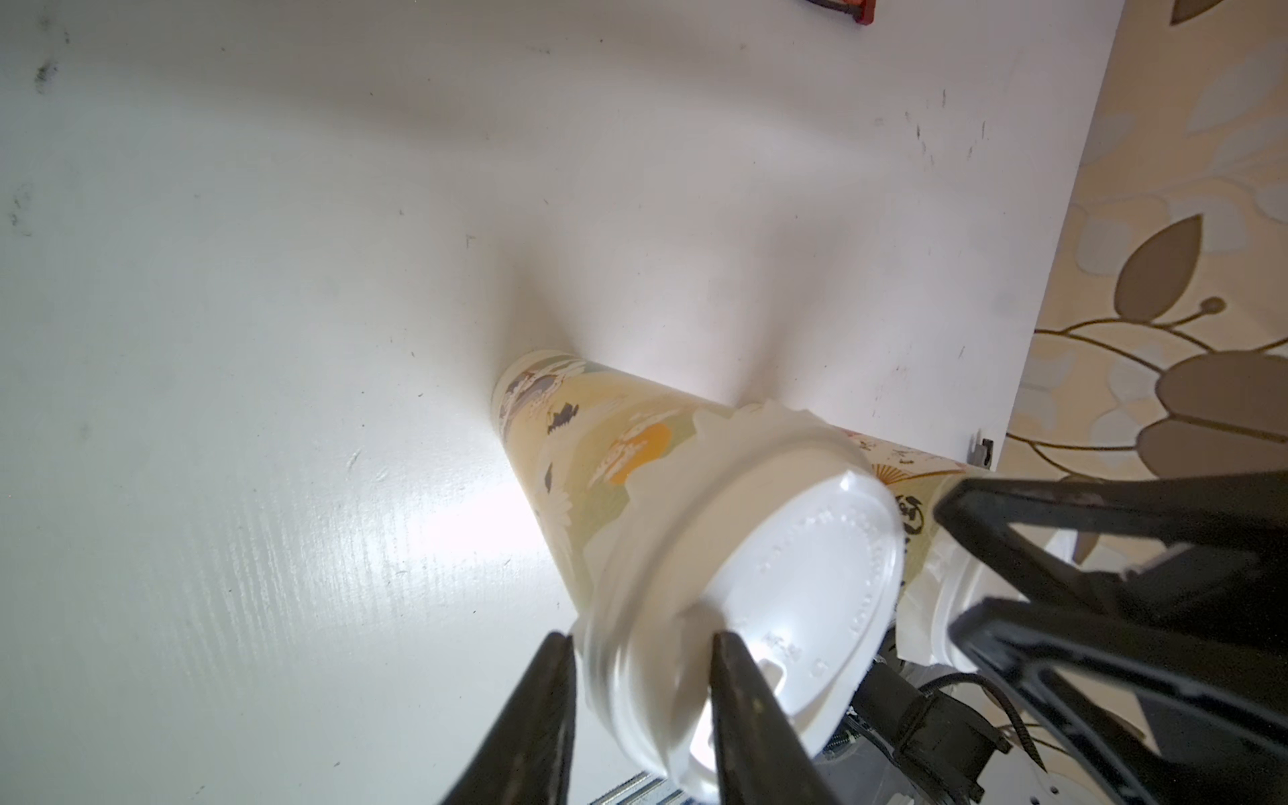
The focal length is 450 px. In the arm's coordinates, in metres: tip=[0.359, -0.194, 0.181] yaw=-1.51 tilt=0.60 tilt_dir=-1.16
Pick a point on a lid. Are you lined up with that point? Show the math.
Lid: at (767, 551)
Going straight down, the gripper lands at: (644, 656)
Error right in the picture ≈ 0.025 m
Error up in the picture ≈ 0.020 m
Picture right, in the arm's axes = (cos(yaw), sin(yaw)) = (cos(-1.51), sin(-1.51)) = (0.061, -0.998)
Picture up, in the arm's axes = (-sin(yaw), cos(yaw)) = (0.998, 0.061)
Move = error right × picture right + error up × picture up = 0.025 × (0.061, -0.998) + 0.020 × (0.998, 0.061) = (0.021, -0.024) m
Goal = tip + move = (0.359, -0.194) + (0.021, -0.024) = (0.380, -0.218) m
Length of the move = √(0.021² + (-0.024)²) = 0.032 m
Lined up (within 0.02 m)? 0.032 ≥ 0.02, so no
